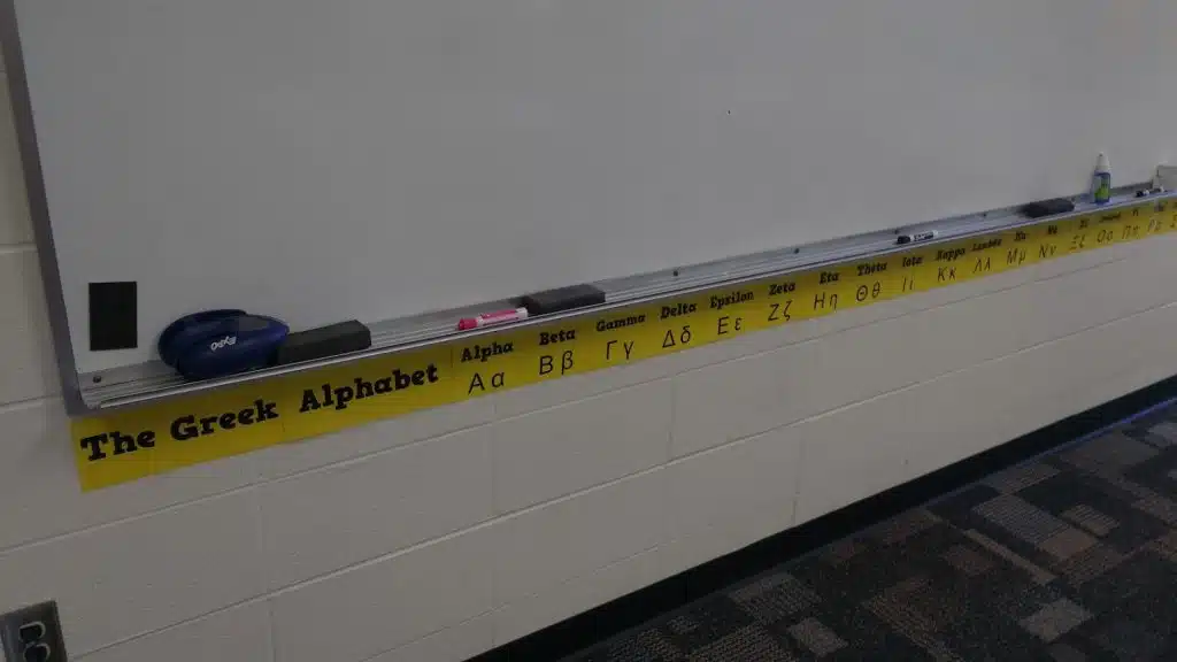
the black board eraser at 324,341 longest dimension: 0.13 metres.
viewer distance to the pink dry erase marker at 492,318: 1.76 metres.
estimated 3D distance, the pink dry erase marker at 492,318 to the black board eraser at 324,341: 0.26 metres.
